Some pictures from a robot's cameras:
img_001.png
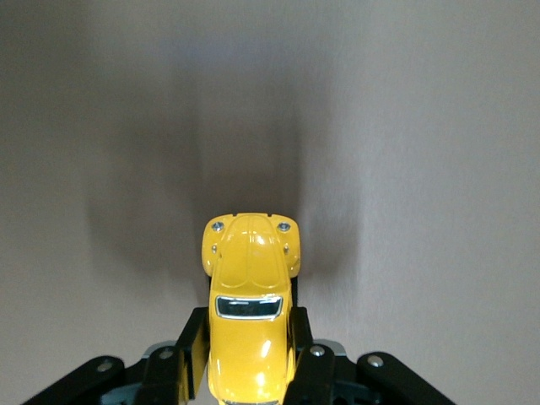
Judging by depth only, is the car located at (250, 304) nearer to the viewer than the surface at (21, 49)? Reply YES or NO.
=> YES
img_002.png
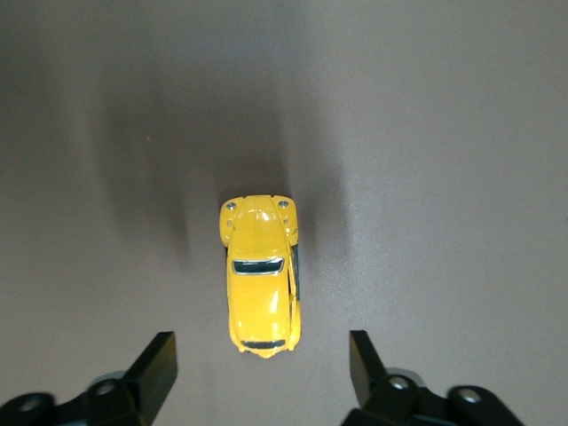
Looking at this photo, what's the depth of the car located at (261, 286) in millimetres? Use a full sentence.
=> The car located at (261, 286) lies at roughly 183mm from the camera.
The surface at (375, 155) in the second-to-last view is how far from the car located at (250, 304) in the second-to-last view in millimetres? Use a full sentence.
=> The distance separating the car located at (250, 304) in the second-to-last view and the surface at (375, 155) in the second-to-last view is roughly 96mm.
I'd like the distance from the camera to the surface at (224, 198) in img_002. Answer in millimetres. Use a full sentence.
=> Along the camera's viewing axis, the surface at (224, 198) in img_002 is 222mm out.
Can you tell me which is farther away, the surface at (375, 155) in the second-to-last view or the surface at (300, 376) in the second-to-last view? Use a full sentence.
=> As for the surface at (375, 155) in the second-to-last view and the surface at (300, 376) in the second-to-last view, the farther away is the surface at (375, 155) in the second-to-last view.
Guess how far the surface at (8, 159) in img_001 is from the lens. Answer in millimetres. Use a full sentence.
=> The surface at (8, 159) in img_001 has a depth from the camera of 169mm.
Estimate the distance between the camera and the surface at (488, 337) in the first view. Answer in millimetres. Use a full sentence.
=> The distance between the lens and the surface at (488, 337) in the first view is 179mm.
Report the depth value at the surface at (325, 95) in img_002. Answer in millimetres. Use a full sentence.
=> The camera is separated from the surface at (325, 95) in img_002 by 211mm.
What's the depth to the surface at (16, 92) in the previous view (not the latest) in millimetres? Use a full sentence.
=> The surface at (16, 92) in the previous view (not the latest) lies at roughly 164mm from the camera.
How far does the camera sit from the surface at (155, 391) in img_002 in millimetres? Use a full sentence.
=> The camera is separated from the surface at (155, 391) in img_002 by 127mm.
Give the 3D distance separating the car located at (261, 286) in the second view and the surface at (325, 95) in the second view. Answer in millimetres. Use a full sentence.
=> The distance from the car located at (261, 286) in the second view to the surface at (325, 95) in the second view is 121mm.
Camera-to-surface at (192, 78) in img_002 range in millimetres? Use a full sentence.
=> Seen from the camera, the surface at (192, 78) in img_002 lies at a depth of 211mm.
